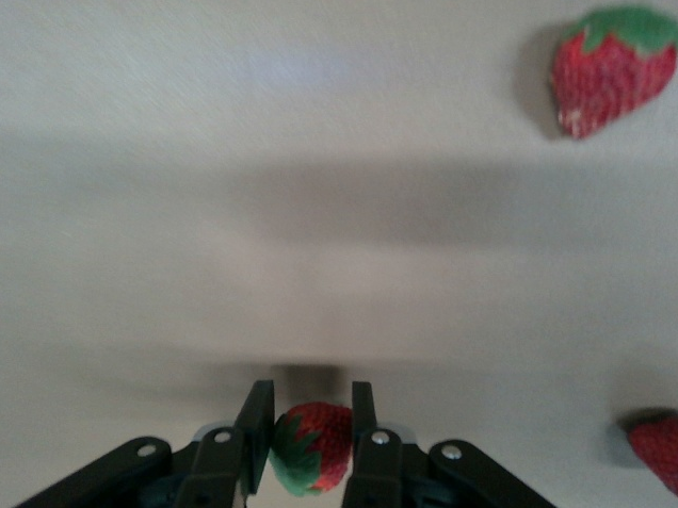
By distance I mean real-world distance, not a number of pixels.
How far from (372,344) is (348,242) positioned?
0.044 meters

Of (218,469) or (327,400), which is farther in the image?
(327,400)

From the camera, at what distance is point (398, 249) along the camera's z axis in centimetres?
15.7

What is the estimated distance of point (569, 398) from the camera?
172 mm

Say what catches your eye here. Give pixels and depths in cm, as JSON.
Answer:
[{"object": "held strawberry", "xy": [311, 446], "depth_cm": 14.1}]

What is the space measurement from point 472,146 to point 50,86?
150 mm

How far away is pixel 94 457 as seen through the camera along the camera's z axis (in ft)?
0.619

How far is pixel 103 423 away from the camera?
18.3cm

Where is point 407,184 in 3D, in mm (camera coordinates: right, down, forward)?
(25, -25, 150)

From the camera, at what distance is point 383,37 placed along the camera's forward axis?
0.446 feet

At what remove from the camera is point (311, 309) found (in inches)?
6.48

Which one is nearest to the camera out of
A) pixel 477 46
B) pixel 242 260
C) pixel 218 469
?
pixel 218 469

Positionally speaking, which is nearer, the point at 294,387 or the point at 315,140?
the point at 315,140

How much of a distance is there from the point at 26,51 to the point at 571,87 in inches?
7.11

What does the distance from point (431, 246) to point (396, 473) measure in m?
0.082

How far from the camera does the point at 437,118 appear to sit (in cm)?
14.3

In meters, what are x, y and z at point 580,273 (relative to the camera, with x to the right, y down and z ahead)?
(0.093, 0.007, 0.156)

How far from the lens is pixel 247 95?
0.469 feet
